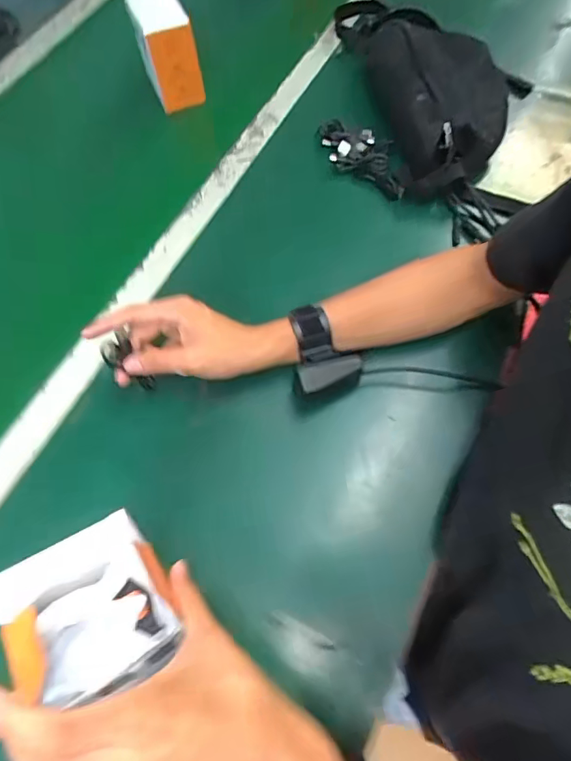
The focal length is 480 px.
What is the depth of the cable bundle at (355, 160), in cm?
65.4
